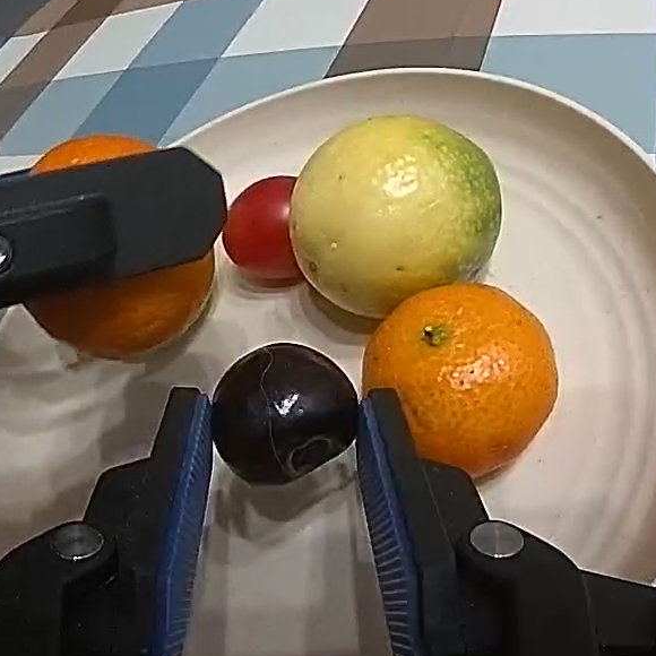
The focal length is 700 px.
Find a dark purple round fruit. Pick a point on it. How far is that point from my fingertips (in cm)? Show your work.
Where the fingertips would meet: pixel (289, 433), depth ≈ 12.9 cm
Dark purple round fruit: pixel (286, 413), depth ≈ 11.7 cm
Forward = object depth − fingertip depth = 11.7 − 12.9 = -1.2 cm
Right of the fingertips ≈ -0.1 cm
Down from the fingertips ≈ -0.7 cm
Total distance = √(forward² + right² + down²) = √((-1.2)² + (-0.1)² + (-0.7)²) = 1.4 cm
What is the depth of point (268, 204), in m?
0.191
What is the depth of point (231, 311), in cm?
20.5
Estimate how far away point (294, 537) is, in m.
0.151
